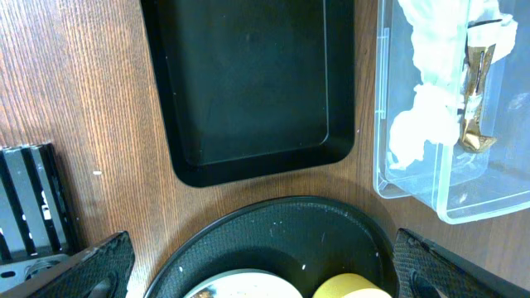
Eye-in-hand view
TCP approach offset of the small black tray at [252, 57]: 22.2 centimetres.
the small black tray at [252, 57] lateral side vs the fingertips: Left.
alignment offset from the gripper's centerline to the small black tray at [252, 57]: Left: 1.4 centimetres, then up: 3.6 centimetres.
